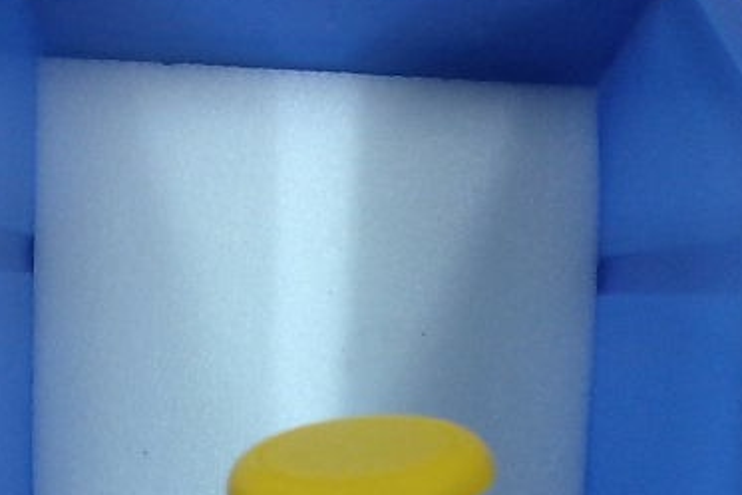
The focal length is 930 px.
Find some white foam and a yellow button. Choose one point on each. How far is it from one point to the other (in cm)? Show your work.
White foam: pixel (277, 249), depth ≈ 28.5 cm
Yellow button: pixel (353, 478), depth ≈ 13.7 cm
Offset across the image ≈ 5.8 cm
Depth offset = 28.5 - 13.7 = 14.8 cm
Total distance = sqrt(offset across the image^2 + depth offset^2) = sqrt(5.8^2 + 14.8^2) = 15.9 cm
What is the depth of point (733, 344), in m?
0.211
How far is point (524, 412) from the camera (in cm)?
29.2
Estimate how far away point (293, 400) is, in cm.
28.8
